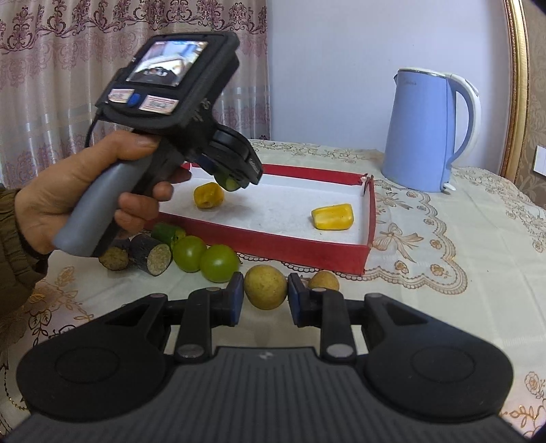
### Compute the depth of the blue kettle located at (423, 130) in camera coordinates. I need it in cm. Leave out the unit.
37.9

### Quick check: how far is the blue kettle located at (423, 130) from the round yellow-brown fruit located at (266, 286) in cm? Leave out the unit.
42.6

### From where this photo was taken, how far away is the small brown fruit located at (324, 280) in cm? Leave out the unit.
19.9

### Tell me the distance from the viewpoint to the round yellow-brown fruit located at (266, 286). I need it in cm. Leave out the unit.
13.2

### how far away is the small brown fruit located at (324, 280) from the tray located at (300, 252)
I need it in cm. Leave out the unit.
4.4

